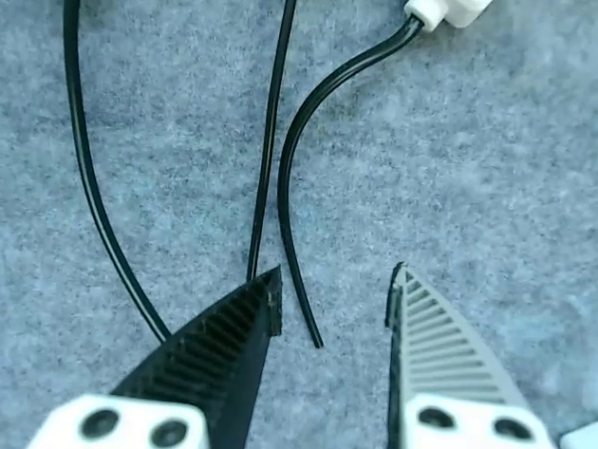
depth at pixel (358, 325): 0.16 metres.
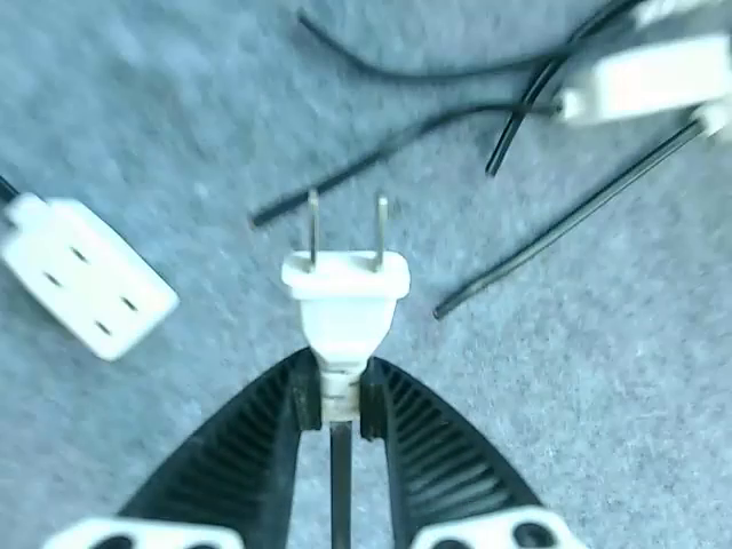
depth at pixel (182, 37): 0.18 metres.
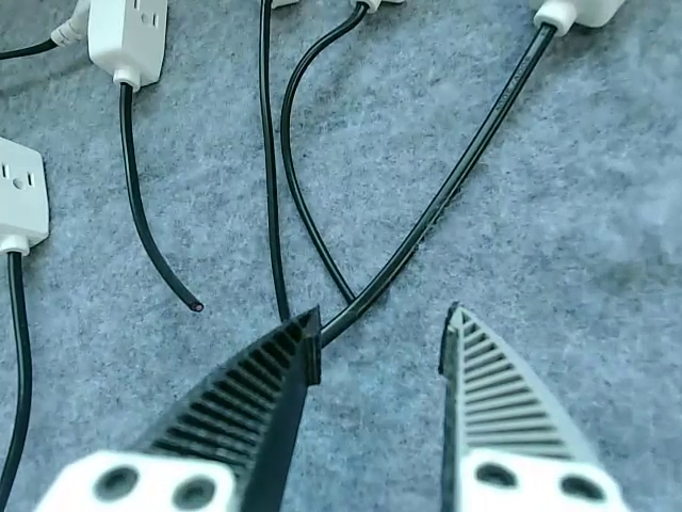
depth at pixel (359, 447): 0.15 metres.
